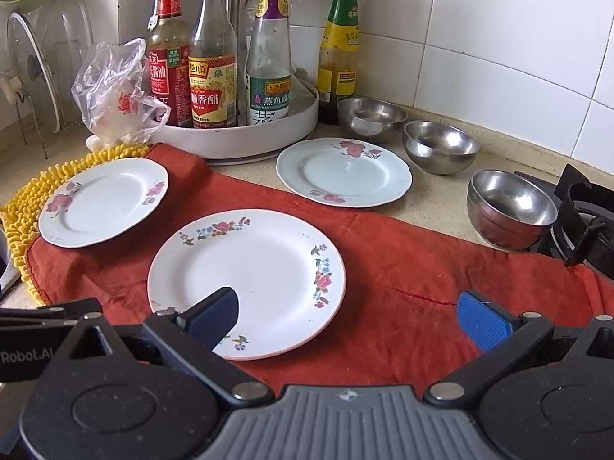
Input: Determine the physical width of the top bowl at x=441, y=158.
[1] 20 cm
[2] 6 cm
[3] 3 cm
[4] 11 cm
Output: [4]
Input: How much is the distance from the plastic bag at x=115, y=109 to the large floral plate at x=283, y=269?
[1] 8 cm
[2] 32 cm
[3] 16 cm
Output: [2]
